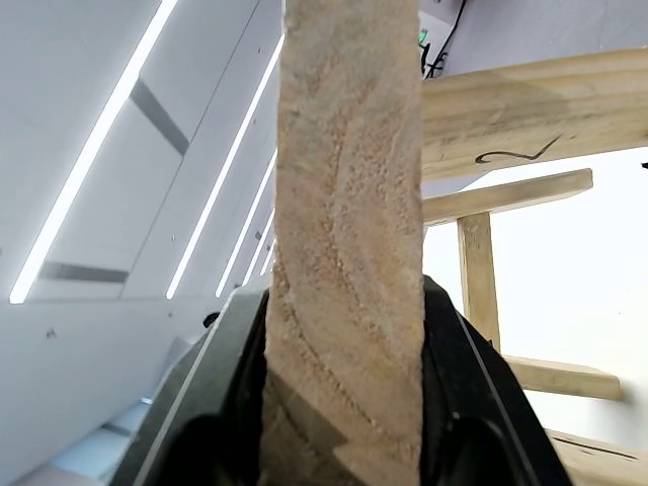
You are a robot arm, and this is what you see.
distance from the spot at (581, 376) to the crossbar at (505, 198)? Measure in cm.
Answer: 16.3 cm
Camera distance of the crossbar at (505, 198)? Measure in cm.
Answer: 17.9 cm
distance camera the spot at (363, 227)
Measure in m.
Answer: 0.064 m
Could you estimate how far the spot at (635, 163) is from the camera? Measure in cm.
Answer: 28.7 cm
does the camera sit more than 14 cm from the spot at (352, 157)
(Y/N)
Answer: N
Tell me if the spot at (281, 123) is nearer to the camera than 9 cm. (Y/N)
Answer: Y
